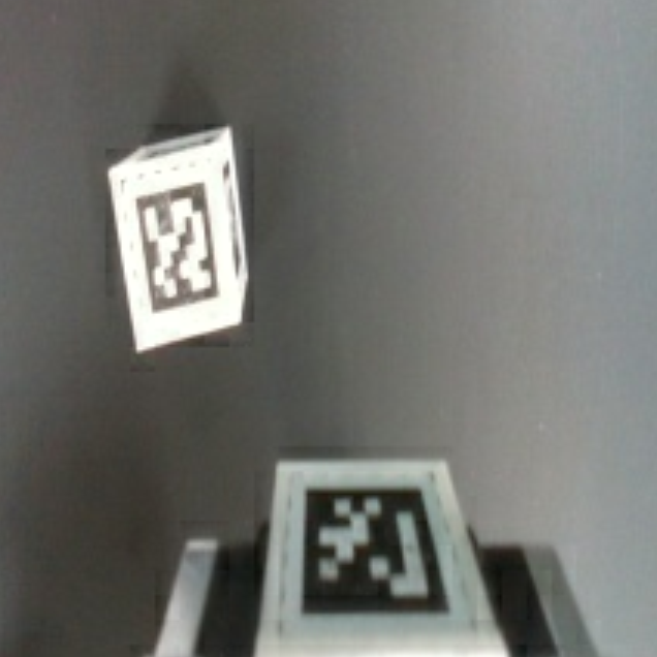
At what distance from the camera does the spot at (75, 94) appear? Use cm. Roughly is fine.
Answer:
16 cm.
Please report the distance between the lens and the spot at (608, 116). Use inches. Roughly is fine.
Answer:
7 in.
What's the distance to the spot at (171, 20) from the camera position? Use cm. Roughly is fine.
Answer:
16 cm.
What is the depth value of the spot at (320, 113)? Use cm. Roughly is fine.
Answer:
17 cm.
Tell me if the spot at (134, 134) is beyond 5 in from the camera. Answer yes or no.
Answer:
Yes.
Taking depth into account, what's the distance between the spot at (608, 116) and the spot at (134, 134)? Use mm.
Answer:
168 mm.
